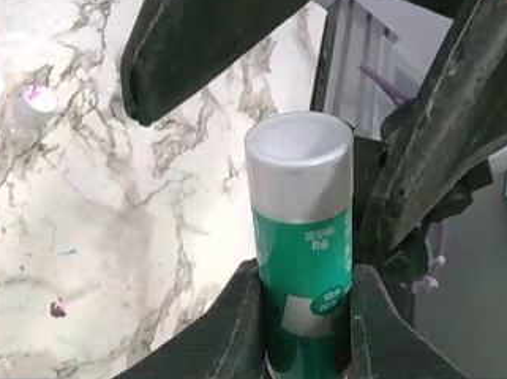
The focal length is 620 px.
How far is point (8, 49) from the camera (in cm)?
39.6
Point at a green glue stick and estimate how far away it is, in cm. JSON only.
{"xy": [300, 149], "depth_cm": 10.8}
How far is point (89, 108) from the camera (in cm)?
42.0
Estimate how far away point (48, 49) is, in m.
0.418
